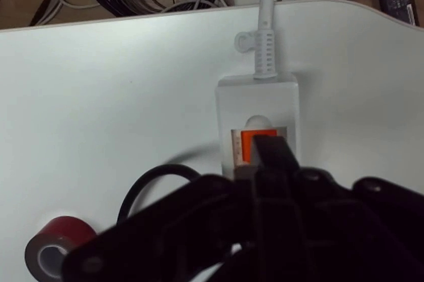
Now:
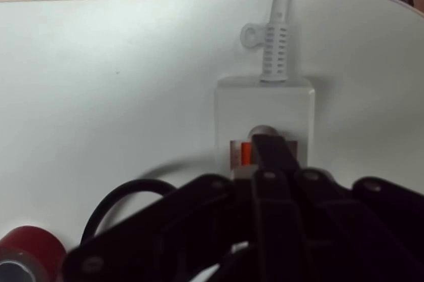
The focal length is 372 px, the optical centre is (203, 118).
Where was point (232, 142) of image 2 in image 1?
[233, 130]
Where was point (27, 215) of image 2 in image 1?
[61, 206]
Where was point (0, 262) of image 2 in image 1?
[44, 246]
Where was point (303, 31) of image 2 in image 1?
[287, 34]
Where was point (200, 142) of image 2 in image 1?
[206, 134]
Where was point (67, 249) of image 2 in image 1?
[99, 234]
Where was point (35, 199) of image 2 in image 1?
[70, 192]
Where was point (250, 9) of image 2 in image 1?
[241, 19]
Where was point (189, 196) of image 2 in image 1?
on the gripper
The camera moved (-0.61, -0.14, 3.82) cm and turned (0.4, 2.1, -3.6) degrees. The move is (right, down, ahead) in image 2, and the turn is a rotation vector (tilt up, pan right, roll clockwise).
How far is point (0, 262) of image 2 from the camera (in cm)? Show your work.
Same point in image 1: (44, 246)
Lens distortion: small
Corrected for the turn = (44, 246) rotated by (-0.4, -2.1, 3.6) degrees = (19, 240)
Shift in y = 240 - 262 = -22 px
Pixels from centre = 240 - 118 = 122 px
Depth = (focal length · move down - pixels from centre · move ahead) / shift = (372 · (-0.14) - 122 · 3.82) / (-22) = (-52.08 - 466.04) / (-22) = -518.12 / (-22) = 23.6 cm
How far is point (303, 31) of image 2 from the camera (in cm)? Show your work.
Same point in image 1: (287, 34)
Lens distortion: small
Corrected for the turn = (287, 34) rotated by (-0.4, -2.1, 3.6) degrees = (278, 42)
Shift in x = 278 - 303 = -25 px
Pixels from centre = 278 - 203 = 75 px
Depth = (focal length · move right - pixels from centre · move ahead) / shift = (372 · (-0.61) - 75 · 3.82) / (-25) = (-226.92 - 286.5) / (-25) = -513.42 / (-25) = 20.5 cm
